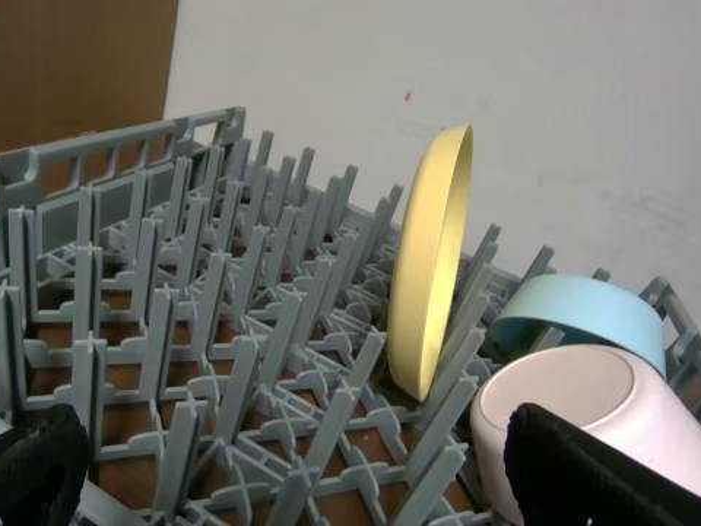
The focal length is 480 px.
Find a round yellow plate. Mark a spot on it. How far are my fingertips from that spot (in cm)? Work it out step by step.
Where the fingertips would meet: pixel (285, 432), depth ≈ 9.5 cm
Round yellow plate: pixel (437, 209), depth ≈ 24.4 cm
Forward = object depth - fingertip depth = 24.4 - 9.5 = 14.9 cm
Right of the fingertips ≈ 7.7 cm
Down from the fingertips ≈ -6.2 cm
Straight-line distance = sqrt(forward^2 + right^2 + down^2) = sqrt(14.9^2 + 7.7^2 + (-6.2)^2) = 17.9 cm
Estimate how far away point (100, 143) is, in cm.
37.2
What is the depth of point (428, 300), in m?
0.25
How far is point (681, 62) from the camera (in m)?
0.45
